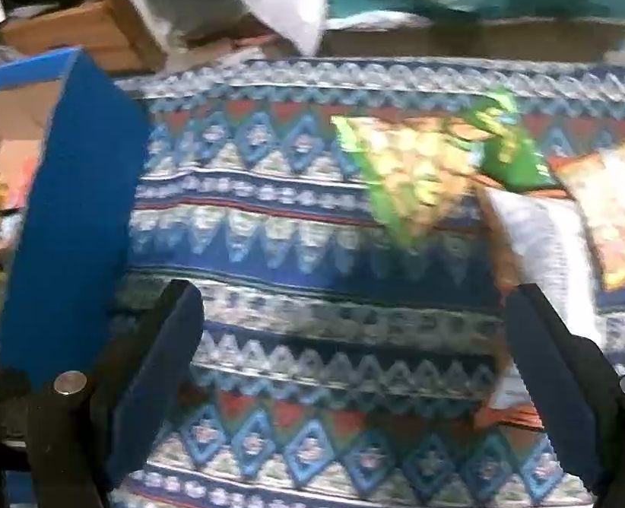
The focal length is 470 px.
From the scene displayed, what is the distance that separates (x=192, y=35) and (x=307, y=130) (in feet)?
1.778

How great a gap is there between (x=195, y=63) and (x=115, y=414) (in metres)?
0.782

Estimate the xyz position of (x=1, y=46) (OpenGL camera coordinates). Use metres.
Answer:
(-0.710, 0.416, -0.803)

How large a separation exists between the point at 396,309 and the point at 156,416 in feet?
0.725

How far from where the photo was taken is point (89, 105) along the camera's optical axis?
0.955ft

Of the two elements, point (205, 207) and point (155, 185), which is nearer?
point (205, 207)

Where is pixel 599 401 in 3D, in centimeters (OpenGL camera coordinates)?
(4.9, -2.8, -6.9)

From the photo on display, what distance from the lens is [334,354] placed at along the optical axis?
291 mm

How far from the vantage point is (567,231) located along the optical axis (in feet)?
0.766

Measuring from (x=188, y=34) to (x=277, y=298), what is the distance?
0.621 meters

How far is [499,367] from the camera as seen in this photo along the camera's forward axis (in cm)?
27.0

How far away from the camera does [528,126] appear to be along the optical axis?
293mm

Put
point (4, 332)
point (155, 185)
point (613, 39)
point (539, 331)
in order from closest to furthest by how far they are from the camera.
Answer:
point (539, 331) < point (4, 332) < point (155, 185) < point (613, 39)

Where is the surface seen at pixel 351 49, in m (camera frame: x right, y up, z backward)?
(0.038, 0.208, -0.446)

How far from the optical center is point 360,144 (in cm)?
25.6

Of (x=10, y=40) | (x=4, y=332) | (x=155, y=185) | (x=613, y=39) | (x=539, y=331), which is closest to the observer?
(x=539, y=331)

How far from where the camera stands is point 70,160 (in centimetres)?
27.8

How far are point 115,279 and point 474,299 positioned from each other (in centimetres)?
25.7

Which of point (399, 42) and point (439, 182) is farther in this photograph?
point (399, 42)

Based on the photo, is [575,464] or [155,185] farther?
[155,185]

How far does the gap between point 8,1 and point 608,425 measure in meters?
1.165

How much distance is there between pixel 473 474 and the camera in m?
0.252

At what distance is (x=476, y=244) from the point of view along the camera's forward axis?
294 mm
